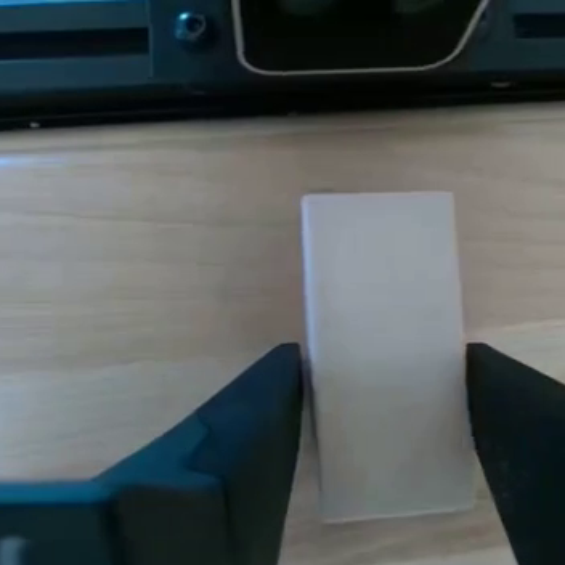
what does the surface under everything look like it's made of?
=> light wood, or something with a wood-grain look
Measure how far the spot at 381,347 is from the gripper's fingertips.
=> 1.7 cm
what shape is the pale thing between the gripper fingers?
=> a rectangular block
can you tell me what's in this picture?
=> a pale rectangular block sits between two dark gripper fingers on a light wood-grain surface, with part of some dark equipment along the top edge.
